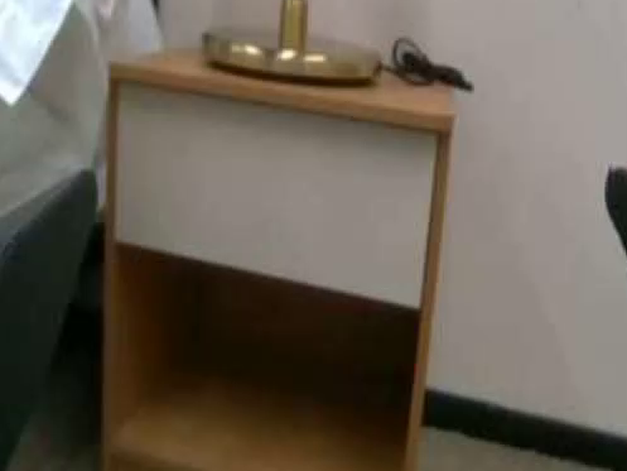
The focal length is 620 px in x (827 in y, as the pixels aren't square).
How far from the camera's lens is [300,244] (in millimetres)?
695

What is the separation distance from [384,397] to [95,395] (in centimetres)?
46.0

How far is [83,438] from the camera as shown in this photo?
3.012ft

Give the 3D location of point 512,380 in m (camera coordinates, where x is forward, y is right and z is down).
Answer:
(1.016, 0.318, 0.172)

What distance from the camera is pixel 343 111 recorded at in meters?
0.645

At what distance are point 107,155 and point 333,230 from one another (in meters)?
0.274

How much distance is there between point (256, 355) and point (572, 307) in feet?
1.633

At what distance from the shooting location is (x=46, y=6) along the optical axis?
0.444m

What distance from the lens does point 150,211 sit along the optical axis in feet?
2.387

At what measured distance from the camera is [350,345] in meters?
1.042

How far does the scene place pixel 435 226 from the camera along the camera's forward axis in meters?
0.662

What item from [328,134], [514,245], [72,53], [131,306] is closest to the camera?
[72,53]

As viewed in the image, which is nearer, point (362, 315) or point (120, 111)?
point (120, 111)

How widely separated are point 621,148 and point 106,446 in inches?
30.77

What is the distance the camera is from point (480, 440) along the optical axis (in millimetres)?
1028

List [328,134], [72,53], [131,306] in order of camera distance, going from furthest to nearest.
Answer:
1. [131,306]
2. [328,134]
3. [72,53]

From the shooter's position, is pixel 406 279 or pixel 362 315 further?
pixel 362 315

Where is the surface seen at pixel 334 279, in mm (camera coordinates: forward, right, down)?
(695, 23, 36)

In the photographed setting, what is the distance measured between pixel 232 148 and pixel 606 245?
0.593m

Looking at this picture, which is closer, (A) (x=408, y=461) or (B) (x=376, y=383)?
(A) (x=408, y=461)

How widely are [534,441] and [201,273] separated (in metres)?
0.576

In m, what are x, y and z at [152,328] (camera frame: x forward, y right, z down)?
(0.882, -0.229, 0.098)

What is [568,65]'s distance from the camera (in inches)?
35.53
